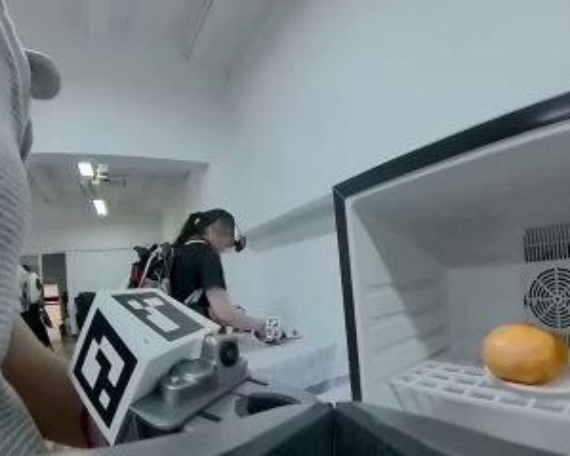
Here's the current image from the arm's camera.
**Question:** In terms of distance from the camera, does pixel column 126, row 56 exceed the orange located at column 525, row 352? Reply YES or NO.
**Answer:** YES

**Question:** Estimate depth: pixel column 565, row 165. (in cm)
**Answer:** Pixel column 565, row 165 sits about 19.1 cm away.

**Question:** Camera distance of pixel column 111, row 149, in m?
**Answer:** About 2.126 m.

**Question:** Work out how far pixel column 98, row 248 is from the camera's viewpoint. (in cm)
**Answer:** Estimated at 468.8 cm.

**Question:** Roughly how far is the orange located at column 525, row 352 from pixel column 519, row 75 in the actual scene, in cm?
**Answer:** Close to 80.3 cm.

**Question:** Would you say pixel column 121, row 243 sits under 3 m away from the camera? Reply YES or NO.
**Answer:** NO

